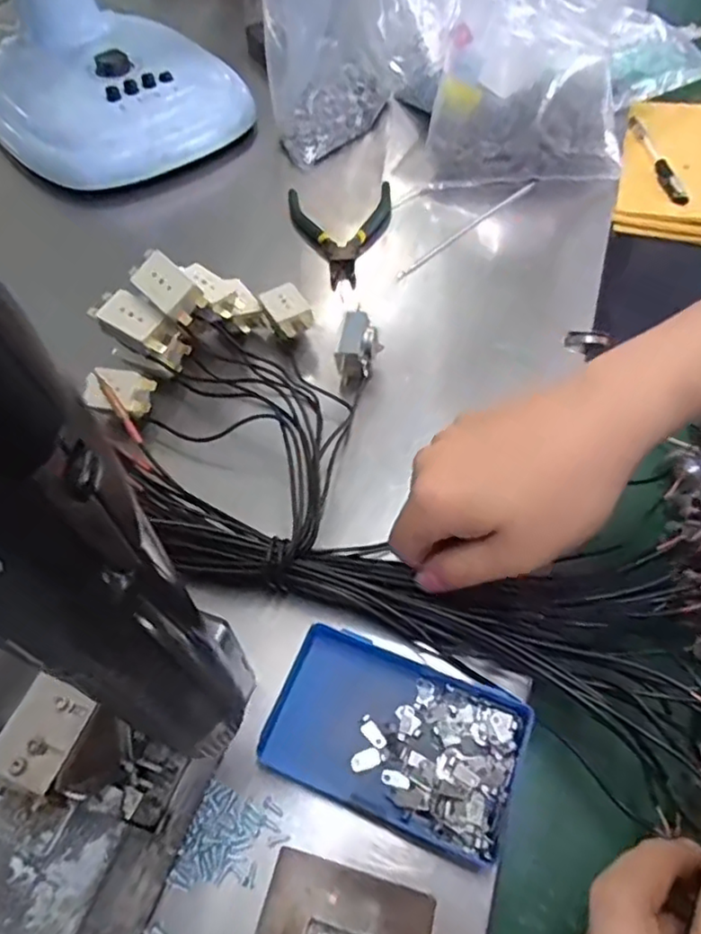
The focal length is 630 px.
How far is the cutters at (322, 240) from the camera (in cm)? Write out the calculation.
Edges: (387, 181), (332, 290)
Real size ≈ 10.2 cm
Size in the image = √((387 − 332)² + (290 − 181)²) = 122 px
Distance = focal length × real size / size in the image = 630 × 10.2 / 122 = 52.7 cm
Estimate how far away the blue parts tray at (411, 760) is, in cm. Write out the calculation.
Edges: (281, 689), (510, 794)
Real size ≈ 12.0 cm
Size in the image = √((510 − 281)² + (794 − 689)²) = 252 px
Distance = focal length × real size / size in the image = 630 × 12.0 / 252 = 30.0 cm
